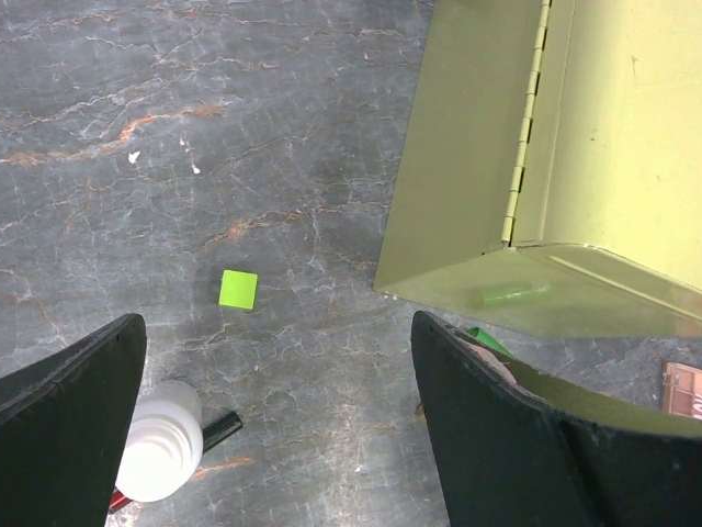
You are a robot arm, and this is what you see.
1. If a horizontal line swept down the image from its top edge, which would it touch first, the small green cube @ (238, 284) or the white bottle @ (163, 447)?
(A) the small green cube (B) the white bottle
A
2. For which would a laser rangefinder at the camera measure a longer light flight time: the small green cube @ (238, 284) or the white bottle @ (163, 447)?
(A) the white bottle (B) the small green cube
B
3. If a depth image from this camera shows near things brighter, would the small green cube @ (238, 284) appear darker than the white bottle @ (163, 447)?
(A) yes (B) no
A
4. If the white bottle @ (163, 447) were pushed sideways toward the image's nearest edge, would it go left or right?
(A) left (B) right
A
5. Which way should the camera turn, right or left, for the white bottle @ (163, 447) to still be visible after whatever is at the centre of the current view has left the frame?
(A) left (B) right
A
